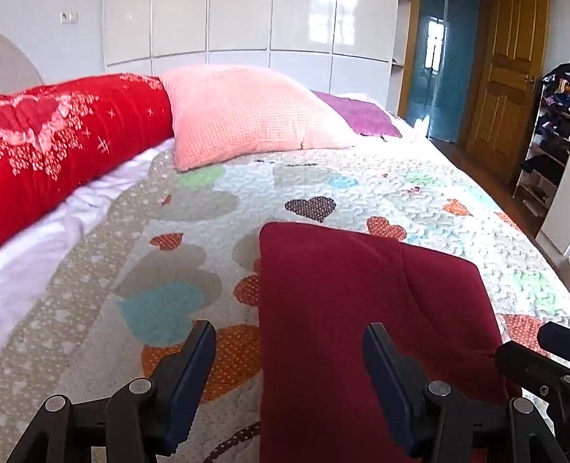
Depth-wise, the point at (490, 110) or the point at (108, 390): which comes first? the point at (108, 390)
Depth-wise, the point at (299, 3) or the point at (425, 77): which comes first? the point at (299, 3)
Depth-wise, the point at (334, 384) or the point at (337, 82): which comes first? the point at (334, 384)
